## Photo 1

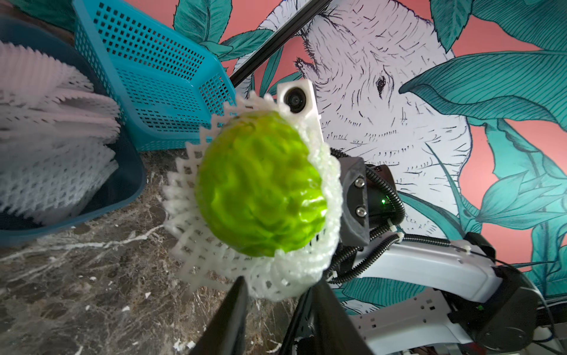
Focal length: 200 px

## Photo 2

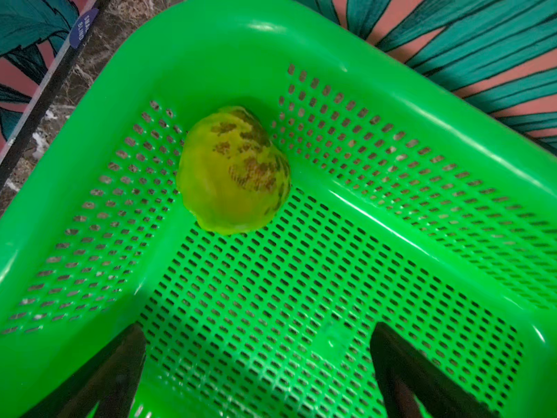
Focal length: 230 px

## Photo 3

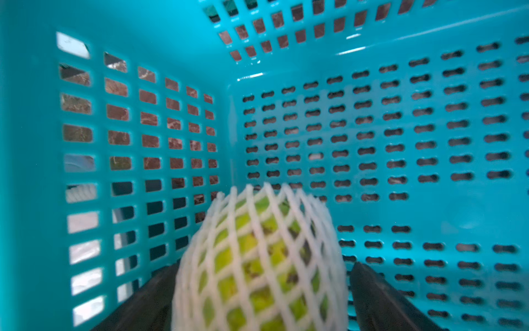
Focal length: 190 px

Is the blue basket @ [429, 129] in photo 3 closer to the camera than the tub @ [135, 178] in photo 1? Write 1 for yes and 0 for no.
1
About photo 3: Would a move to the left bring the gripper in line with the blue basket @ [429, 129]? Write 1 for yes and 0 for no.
0
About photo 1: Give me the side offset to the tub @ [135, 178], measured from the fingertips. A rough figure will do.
left: 0.20 m
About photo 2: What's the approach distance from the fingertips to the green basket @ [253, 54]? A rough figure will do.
0.08 m
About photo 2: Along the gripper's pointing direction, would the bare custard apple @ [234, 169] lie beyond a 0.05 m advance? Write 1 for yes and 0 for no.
1
